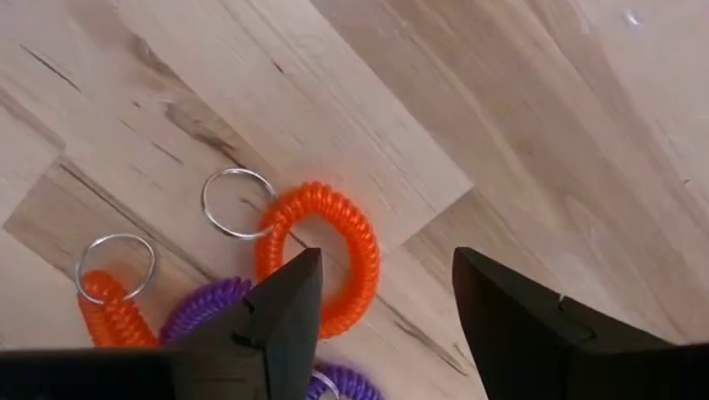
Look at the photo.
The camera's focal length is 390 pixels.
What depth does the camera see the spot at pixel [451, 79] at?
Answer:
12 cm
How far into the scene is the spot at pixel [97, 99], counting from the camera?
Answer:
12 cm
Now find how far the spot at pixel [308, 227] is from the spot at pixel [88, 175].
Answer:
8 cm
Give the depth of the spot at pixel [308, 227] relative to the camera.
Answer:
14 cm
